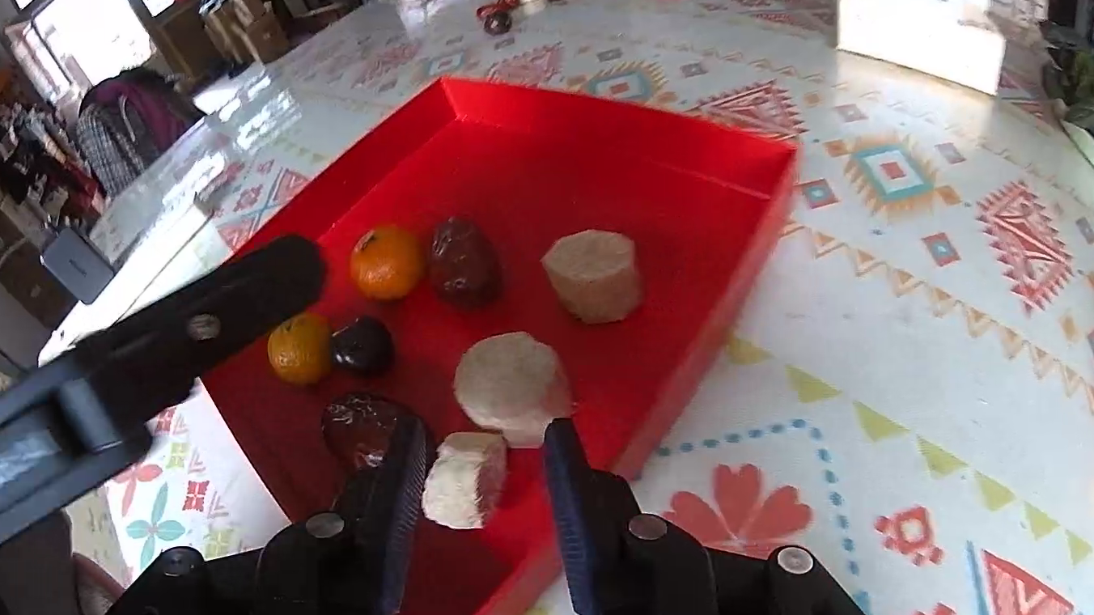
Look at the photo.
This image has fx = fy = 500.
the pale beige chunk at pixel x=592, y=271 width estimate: 3 centimeters
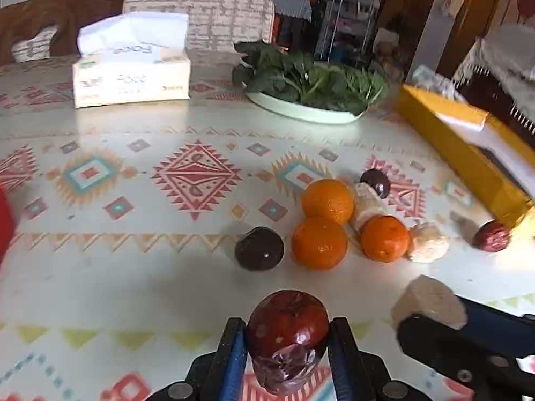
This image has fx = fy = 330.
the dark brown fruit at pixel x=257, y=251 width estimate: 3 centimeters
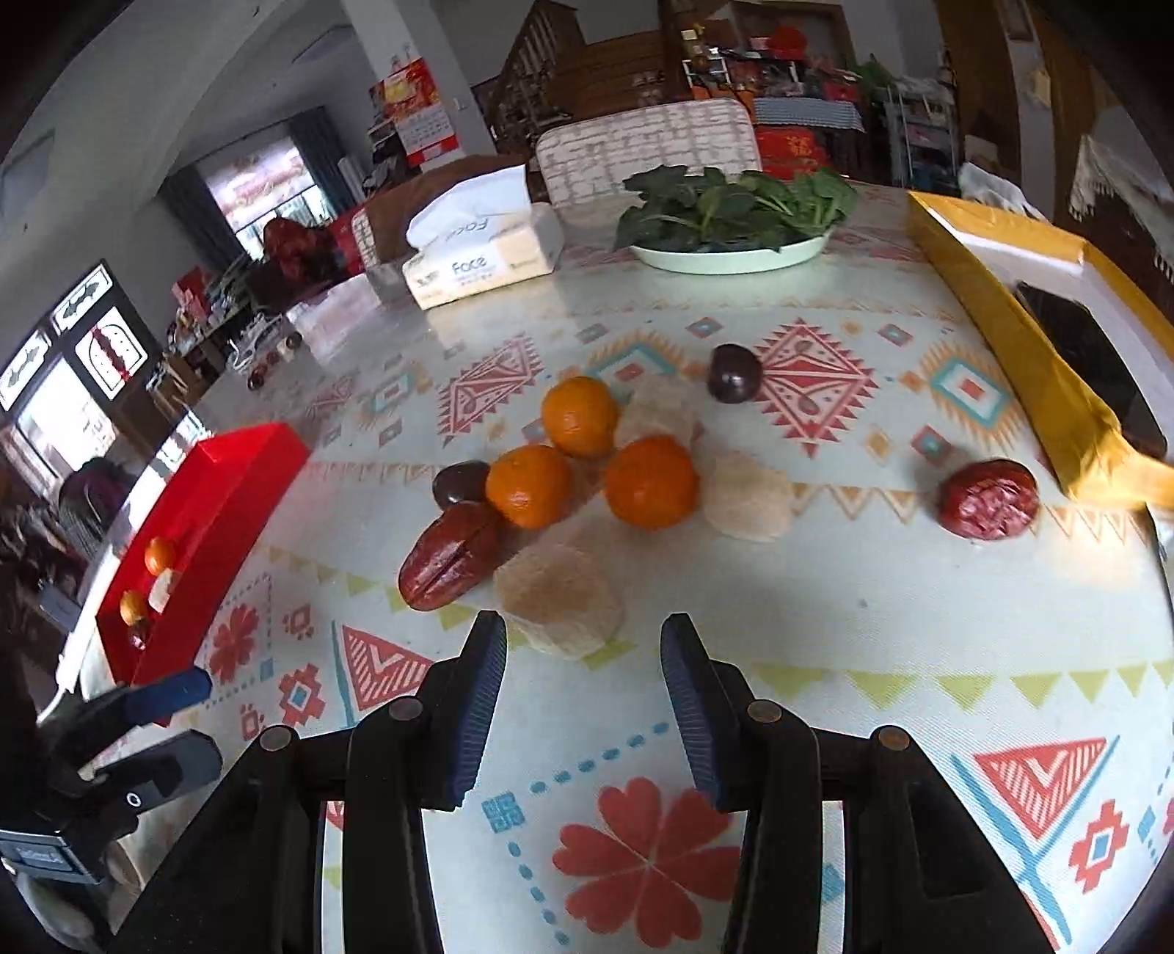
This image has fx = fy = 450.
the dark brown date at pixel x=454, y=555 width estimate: 3 centimeters
